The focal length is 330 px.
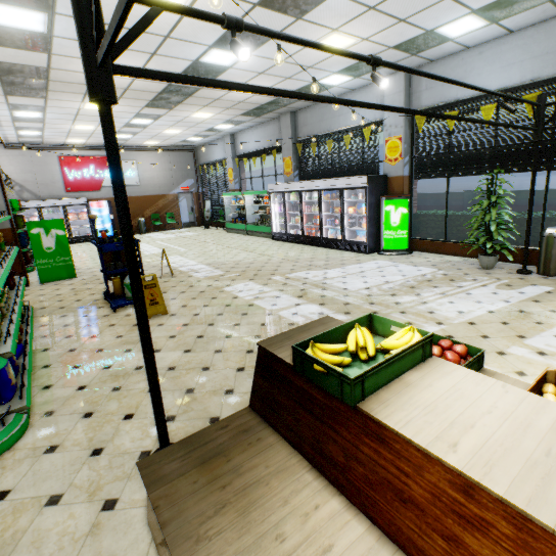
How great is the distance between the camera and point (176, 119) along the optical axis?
1272 cm

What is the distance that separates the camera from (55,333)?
5589 mm

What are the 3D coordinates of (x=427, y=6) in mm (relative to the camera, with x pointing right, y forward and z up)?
(2613, 5405, 4733)

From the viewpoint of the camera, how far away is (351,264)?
8.69m

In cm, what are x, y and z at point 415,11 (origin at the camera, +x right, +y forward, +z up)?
(246, 555, 476)

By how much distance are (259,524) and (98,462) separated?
5.90 ft

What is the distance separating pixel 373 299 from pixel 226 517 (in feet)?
15.5

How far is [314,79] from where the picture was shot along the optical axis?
3939 mm

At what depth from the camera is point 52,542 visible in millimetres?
2202

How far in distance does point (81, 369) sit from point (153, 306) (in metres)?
1.75

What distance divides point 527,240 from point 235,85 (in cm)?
690

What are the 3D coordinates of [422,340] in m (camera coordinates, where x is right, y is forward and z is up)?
(0.90, 2.02, -0.39)

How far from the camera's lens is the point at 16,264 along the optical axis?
28.5 feet

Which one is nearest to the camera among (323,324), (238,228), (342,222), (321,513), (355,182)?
(321,513)

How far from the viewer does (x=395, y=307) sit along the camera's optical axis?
5530 millimetres

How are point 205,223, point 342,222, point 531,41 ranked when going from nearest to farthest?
point 531,41 → point 342,222 → point 205,223

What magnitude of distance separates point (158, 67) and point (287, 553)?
29.7ft

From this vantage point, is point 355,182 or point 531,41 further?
point 355,182

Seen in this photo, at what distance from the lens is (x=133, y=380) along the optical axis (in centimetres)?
398

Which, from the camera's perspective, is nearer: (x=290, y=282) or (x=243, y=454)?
(x=243, y=454)

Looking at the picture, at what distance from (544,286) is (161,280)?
8333 mm

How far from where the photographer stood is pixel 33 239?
899 centimetres

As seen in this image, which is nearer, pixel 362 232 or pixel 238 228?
pixel 362 232
